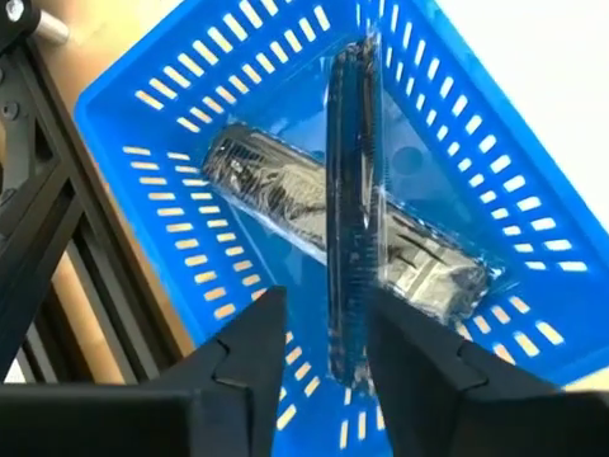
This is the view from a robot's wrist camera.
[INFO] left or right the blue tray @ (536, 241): Right.
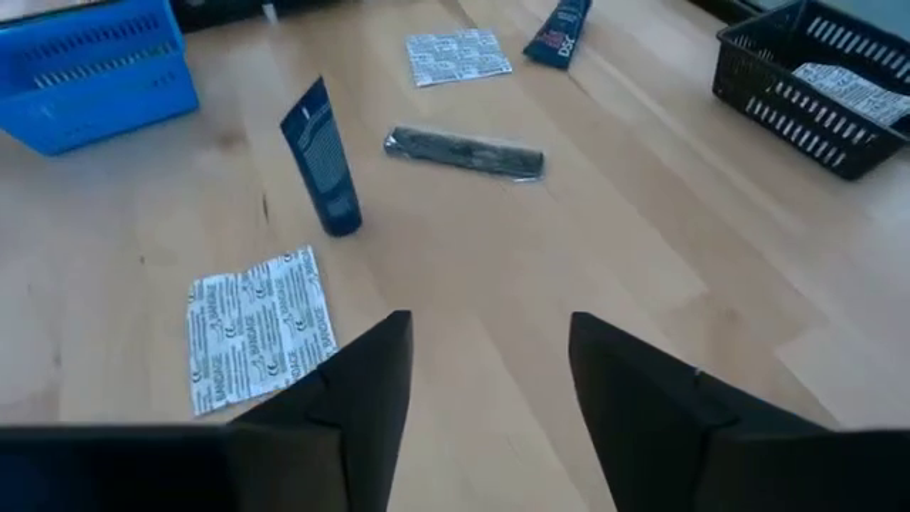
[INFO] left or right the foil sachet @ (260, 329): Left.
